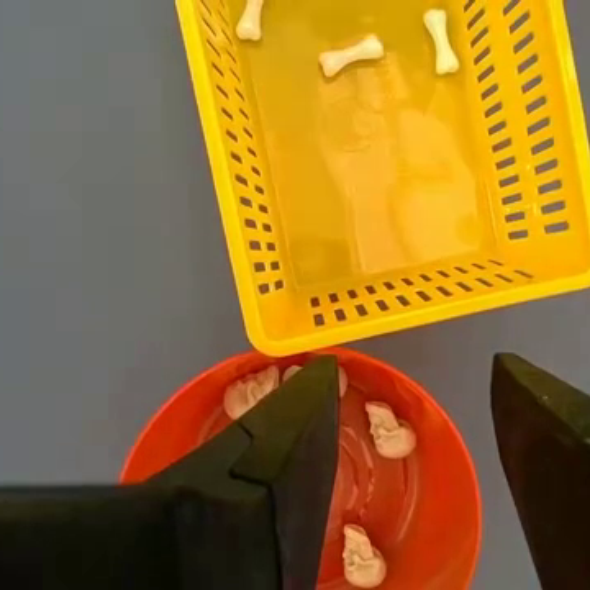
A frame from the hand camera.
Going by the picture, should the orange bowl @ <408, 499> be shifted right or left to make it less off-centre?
left
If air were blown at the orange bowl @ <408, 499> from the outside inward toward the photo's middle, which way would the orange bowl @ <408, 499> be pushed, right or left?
left
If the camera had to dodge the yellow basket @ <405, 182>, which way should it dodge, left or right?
left
